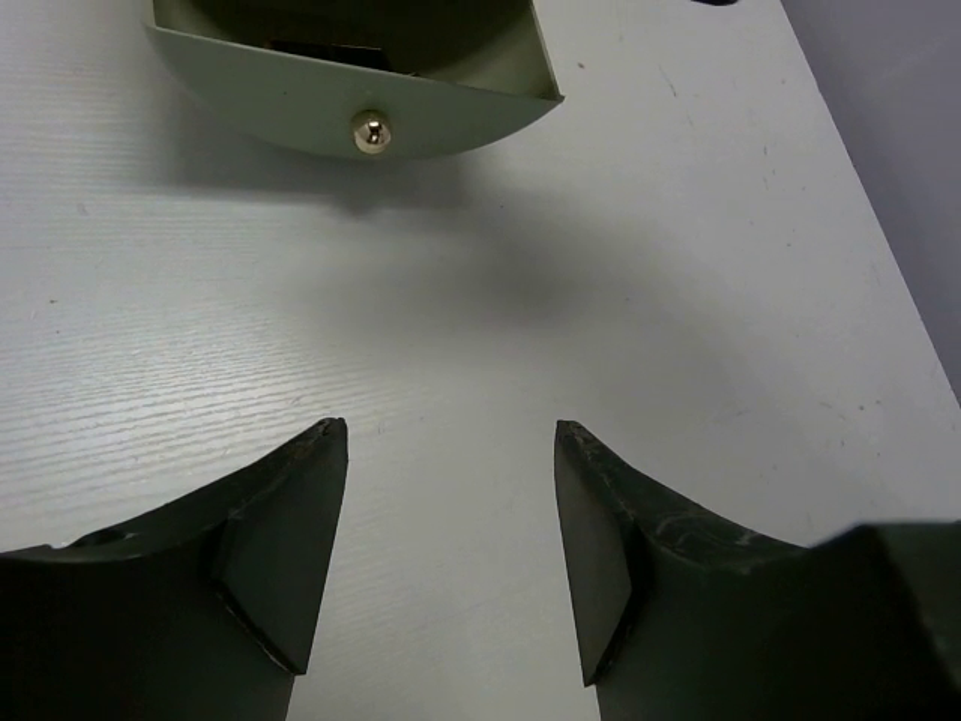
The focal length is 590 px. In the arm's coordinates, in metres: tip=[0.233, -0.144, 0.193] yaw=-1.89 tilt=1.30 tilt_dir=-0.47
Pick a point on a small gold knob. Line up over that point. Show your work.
Small gold knob: at (371, 128)
Where the gripper would land: (294, 513)
Gap right in the image ~ 0.003 m
Gap up in the image ~ 0.191 m
Image right, in the arm's axes = (cos(yaw), sin(yaw)) = (cos(-1.89), sin(-1.89)) = (-0.314, -0.949)
Image up, in the arm's axes = (-sin(yaw), cos(yaw)) = (0.949, -0.314)
Move = gap right * image right + gap up * image up = 0.003 * (-0.314, -0.949) + 0.191 * (0.949, -0.314) = (0.180, -0.063) m
Target = tip + move = (0.233, -0.144) + (0.180, -0.063) = (0.413, -0.207) m
Length of the move = sqrt(0.180**2 + (-0.063)**2) = 0.191 m
Already lined up (within 0.02 m)? 0.191 >= 0.02, so no
